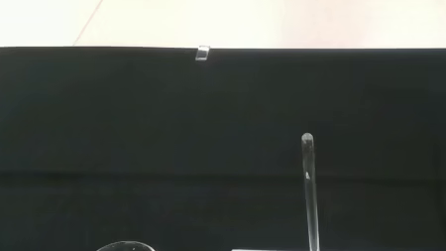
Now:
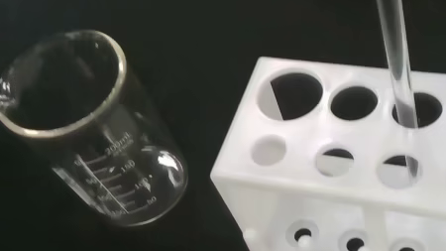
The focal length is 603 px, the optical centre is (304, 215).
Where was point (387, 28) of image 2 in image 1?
[311, 232]
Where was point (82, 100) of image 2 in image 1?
out of view
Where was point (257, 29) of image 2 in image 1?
[201, 237]
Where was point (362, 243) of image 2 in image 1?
out of view
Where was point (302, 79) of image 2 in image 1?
out of view
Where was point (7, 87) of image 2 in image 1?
out of view
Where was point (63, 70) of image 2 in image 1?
out of view
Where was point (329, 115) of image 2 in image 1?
out of view
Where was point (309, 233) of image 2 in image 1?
out of view
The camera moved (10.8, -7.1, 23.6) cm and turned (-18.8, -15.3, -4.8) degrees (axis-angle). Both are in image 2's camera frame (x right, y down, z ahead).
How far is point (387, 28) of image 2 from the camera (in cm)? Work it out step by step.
Same point in image 1: (311, 232)
Lens distortion: small
With the camera's turn undone = (311, 232) rotated by (18.8, 15.3, 4.8) degrees = (489, 32)
Shift in x = 489 - 387 = 102 px
Pixels from centre = 489 - 304 = 185 px
Depth = (focal length · move right - pixels from centre · move ahead) / shift = (603 · 10.8 - 185 · 23.6) / 102 = (6512.4 - 4366) / 102 = 2146.4 / 102 = 21.0 cm
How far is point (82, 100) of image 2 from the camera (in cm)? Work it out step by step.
Same point in image 1: out of view, so can't triangulate
Depth by eye ≈ 34.4 cm
